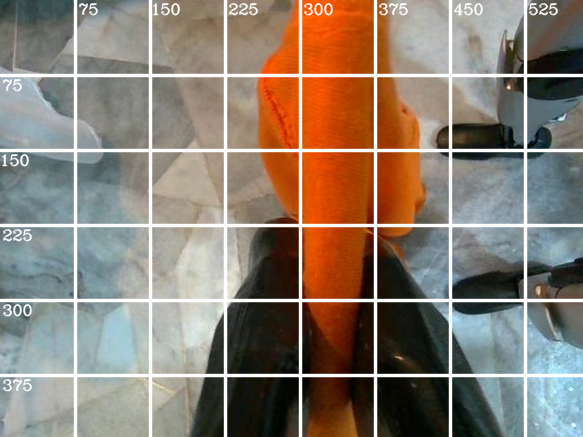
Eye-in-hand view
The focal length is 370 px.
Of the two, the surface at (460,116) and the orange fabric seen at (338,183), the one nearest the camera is the orange fabric seen at (338,183).
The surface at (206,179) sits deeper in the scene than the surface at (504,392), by 16.3 cm.
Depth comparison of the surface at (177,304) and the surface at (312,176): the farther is the surface at (177,304).
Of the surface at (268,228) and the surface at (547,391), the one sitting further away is the surface at (547,391).
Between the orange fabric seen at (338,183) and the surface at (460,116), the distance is 72.1 cm.
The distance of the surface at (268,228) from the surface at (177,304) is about 75.7 cm.
